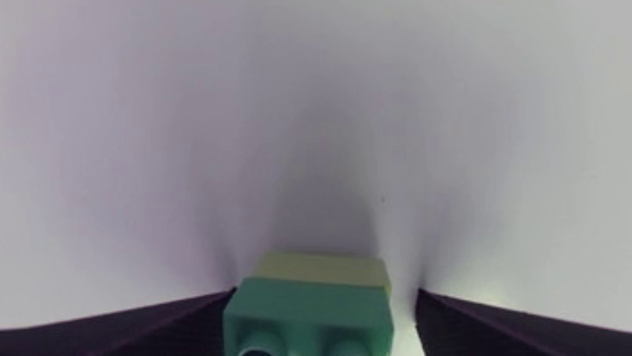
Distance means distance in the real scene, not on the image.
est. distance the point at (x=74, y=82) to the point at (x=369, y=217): 0.099 meters
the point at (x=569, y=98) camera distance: 0.102 meters
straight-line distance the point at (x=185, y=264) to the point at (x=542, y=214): 0.107 meters
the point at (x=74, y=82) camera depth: 0.111 meters
